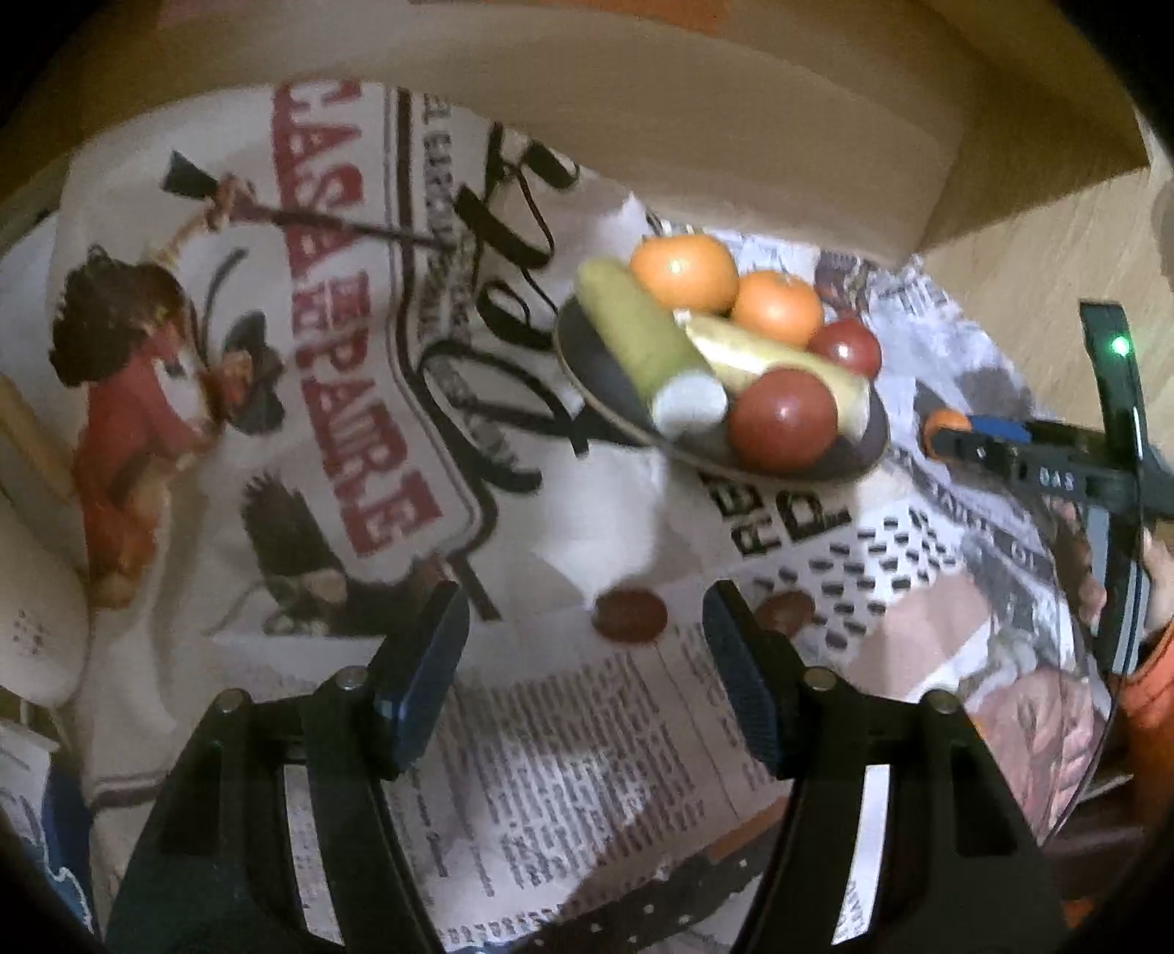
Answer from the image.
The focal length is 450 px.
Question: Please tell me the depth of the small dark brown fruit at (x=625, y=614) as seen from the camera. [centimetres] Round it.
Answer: approximately 15 centimeters

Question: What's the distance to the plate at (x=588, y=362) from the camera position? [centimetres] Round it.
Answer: approximately 21 centimeters

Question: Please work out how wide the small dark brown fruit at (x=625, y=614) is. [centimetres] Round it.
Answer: approximately 3 centimeters

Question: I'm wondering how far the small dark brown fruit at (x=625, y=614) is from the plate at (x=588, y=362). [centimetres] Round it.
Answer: approximately 12 centimeters

